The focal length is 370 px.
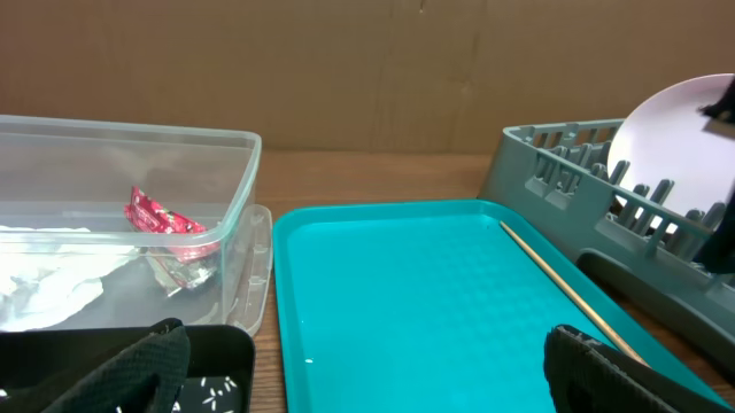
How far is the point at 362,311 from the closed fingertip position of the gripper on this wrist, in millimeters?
233

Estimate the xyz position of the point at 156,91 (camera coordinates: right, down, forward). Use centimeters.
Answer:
(-30.5, -16.7, 52.9)

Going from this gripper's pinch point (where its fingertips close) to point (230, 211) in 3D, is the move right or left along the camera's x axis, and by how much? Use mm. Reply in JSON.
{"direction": "left", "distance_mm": 96}

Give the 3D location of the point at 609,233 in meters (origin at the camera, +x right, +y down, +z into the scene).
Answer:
(0.250, 0.027, 0.386)

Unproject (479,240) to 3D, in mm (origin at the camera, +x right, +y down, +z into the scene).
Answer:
(127, 38, 432)

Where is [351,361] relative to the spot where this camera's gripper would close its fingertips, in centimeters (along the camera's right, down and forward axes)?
(-1.2, 8.1, 18.1)

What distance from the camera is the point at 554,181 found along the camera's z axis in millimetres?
457

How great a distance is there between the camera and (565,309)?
1.141ft

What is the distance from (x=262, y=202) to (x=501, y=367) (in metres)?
0.32

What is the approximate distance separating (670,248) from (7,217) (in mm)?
630

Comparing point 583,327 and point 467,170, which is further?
point 467,170

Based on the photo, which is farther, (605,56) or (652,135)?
(605,56)

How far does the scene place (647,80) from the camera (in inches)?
26.20

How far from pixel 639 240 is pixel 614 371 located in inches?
14.26

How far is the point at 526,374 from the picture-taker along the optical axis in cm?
28.1

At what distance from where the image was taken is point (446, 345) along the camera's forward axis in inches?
11.72

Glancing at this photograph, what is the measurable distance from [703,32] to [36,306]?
0.96m

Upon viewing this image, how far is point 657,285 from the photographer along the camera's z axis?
1.105 ft

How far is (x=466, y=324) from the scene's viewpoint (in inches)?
12.62

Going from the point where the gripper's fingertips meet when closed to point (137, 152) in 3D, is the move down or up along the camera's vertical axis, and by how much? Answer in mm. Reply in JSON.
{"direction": "up", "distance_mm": 90}

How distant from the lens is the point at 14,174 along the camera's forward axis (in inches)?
14.02

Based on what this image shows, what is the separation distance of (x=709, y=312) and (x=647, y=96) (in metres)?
0.54

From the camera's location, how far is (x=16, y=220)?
0.36m

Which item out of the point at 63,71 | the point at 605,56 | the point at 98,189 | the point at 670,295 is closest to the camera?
the point at 670,295

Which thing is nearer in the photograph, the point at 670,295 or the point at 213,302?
the point at 213,302

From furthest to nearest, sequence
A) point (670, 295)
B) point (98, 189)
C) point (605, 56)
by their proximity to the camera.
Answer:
point (605, 56) → point (98, 189) → point (670, 295)

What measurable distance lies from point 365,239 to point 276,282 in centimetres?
12.3
